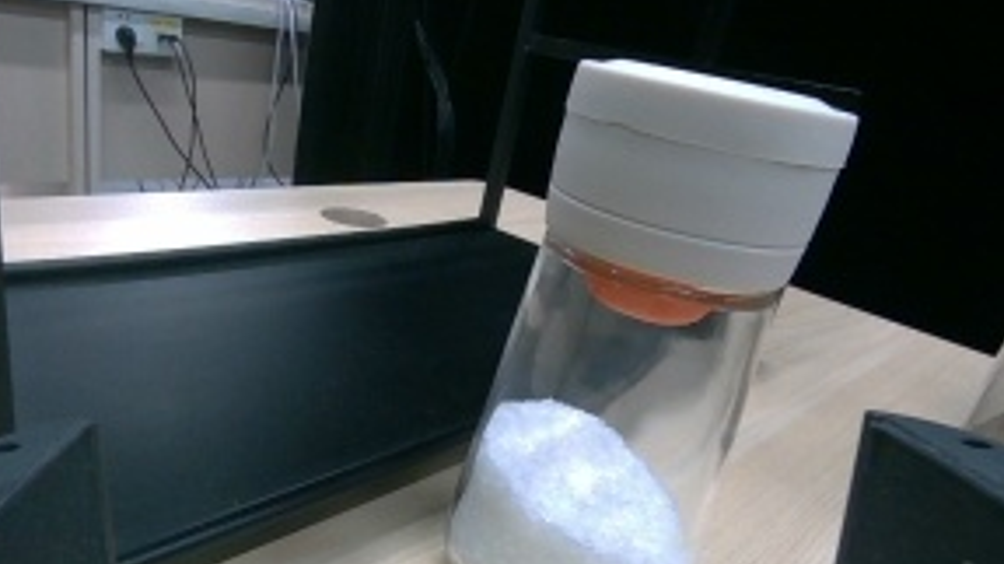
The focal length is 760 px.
The physical width of the white cap at pixel <697, 162> comes out to 4.3 centimeters.
At its longest, the white cap at pixel <697, 162> measures roughly 6.1 centimeters.
The white cap at pixel <697, 162> appears at a camera distance of 16.5 centimeters.
